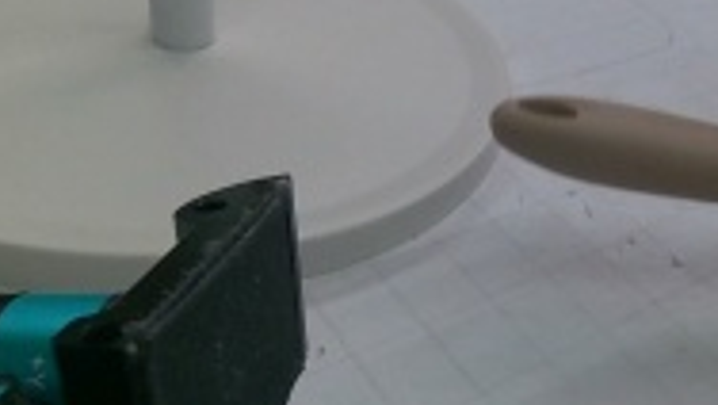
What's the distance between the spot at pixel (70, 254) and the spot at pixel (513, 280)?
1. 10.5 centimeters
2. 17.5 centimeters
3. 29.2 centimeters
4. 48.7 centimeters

1

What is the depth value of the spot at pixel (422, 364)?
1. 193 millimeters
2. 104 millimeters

1

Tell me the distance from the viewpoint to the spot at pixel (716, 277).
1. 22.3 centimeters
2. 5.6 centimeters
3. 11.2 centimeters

1

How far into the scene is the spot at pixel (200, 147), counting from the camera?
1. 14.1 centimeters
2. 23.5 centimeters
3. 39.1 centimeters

2

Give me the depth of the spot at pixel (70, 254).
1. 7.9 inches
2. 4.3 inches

1

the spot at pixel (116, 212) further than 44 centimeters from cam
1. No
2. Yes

1

